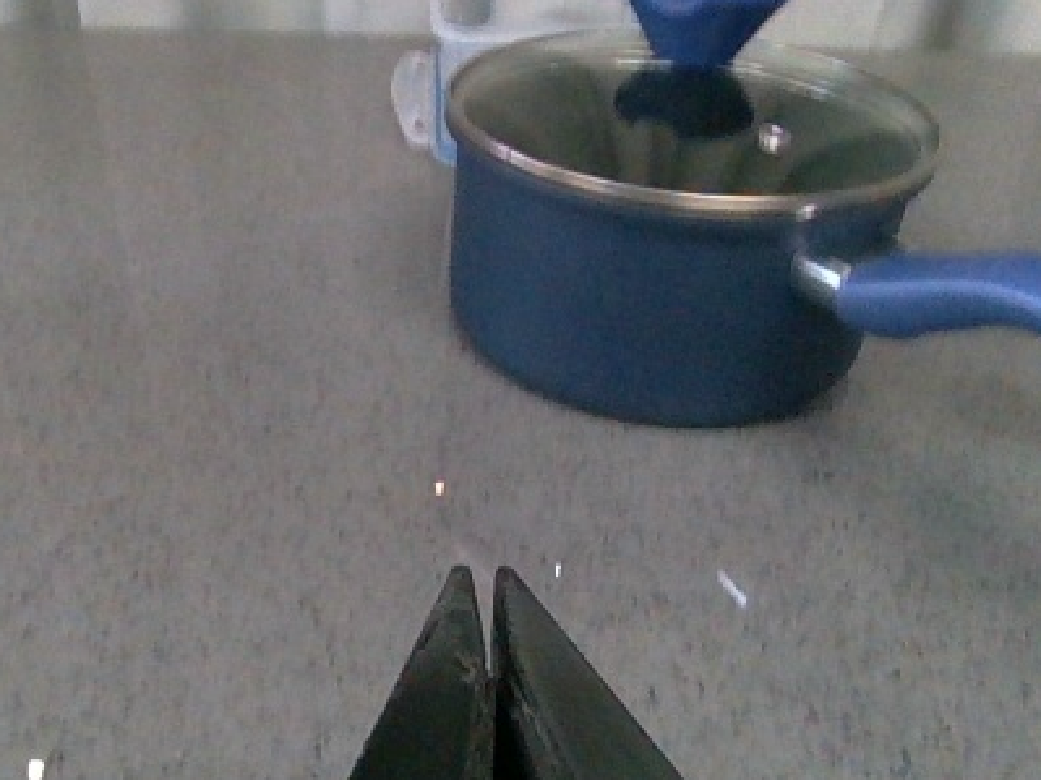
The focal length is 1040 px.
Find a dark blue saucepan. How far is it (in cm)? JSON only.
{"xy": [671, 256], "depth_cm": 31.9}
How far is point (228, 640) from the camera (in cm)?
28.1
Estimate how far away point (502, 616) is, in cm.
9.1
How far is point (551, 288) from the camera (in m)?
0.346
